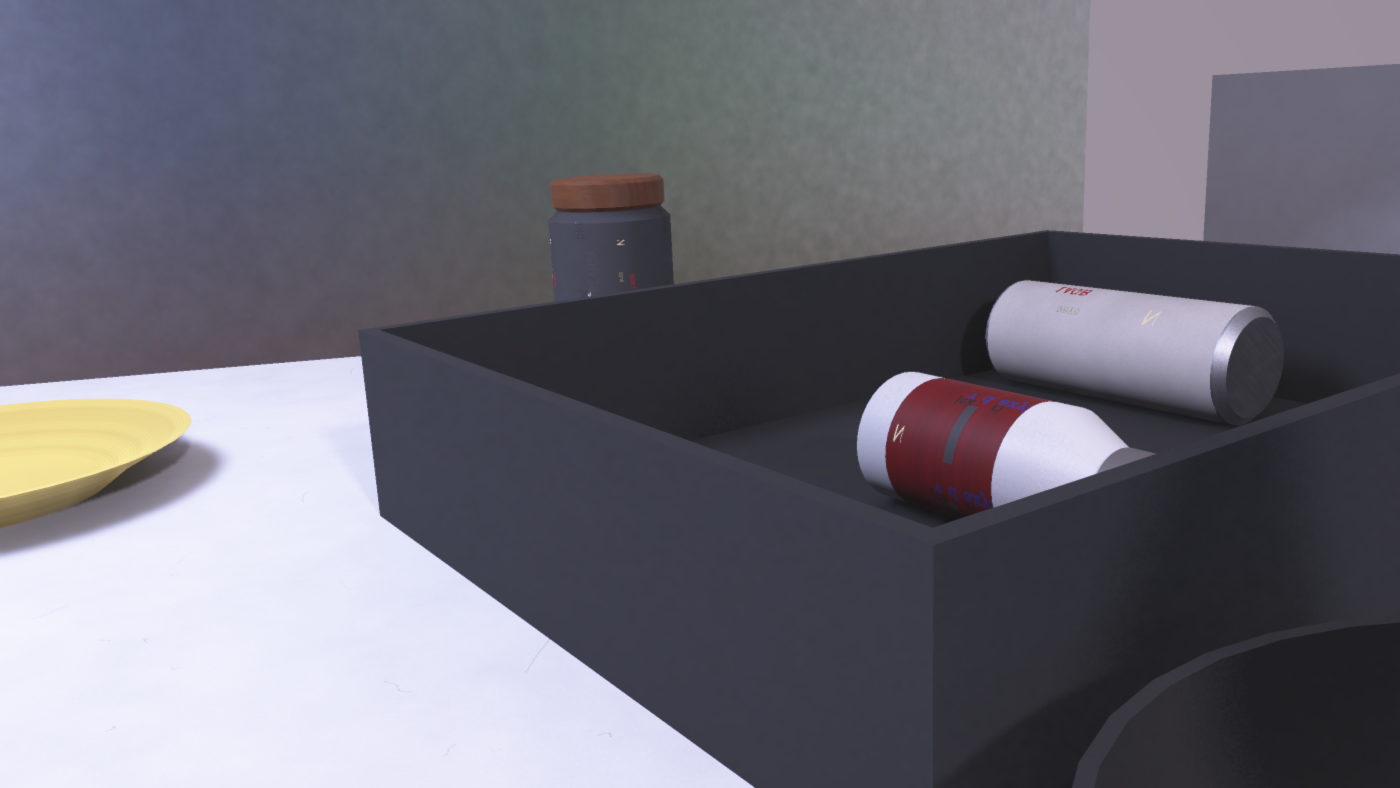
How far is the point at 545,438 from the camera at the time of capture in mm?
324

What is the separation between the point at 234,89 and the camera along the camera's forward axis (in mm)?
2751

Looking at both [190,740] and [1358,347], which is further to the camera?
[1358,347]

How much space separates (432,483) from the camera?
0.405 meters

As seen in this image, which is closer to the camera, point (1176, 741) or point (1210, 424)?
point (1176, 741)

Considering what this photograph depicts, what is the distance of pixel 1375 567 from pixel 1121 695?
10.6 cm

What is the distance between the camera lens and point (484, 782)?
0.893ft

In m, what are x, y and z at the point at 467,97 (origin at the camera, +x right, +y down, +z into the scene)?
(-0.629, -0.803, 3.148)

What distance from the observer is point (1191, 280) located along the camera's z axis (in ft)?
1.924

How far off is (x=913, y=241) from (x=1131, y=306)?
4.005 meters

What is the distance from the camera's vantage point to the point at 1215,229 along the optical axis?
2.933 ft

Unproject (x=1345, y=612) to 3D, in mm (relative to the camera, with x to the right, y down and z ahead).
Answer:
(165, 56, 297)

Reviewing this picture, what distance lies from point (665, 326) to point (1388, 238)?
0.499 metres

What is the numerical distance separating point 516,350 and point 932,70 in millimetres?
4195

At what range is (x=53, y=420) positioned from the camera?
1.901 ft

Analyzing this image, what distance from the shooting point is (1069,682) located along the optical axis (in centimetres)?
23.3

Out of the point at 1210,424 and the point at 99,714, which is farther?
the point at 1210,424

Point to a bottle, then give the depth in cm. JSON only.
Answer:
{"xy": [977, 444], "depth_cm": 38.3}
